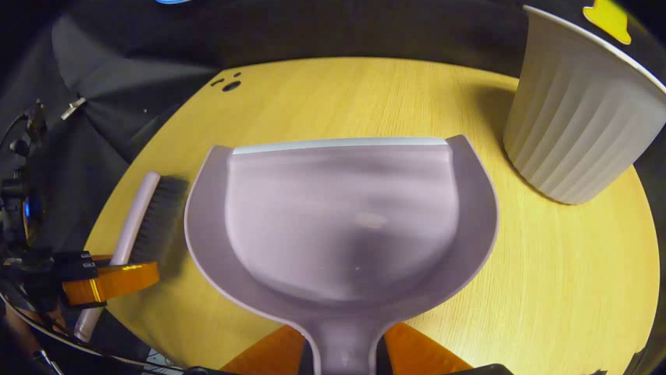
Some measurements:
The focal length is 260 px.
(1) camera distance: the point at column 339, row 165 less than the point at column 304, row 282?
Solution: no
(2) Calculate the distance from the dustpan @ column 343, row 221 to the point at column 266, row 158. No need to be exact.
Solution: 8 cm
(3) I need to know which of the dustpan @ column 343, row 221 and the point at column 300, row 347 is farther from the camera.
Solution: the dustpan @ column 343, row 221
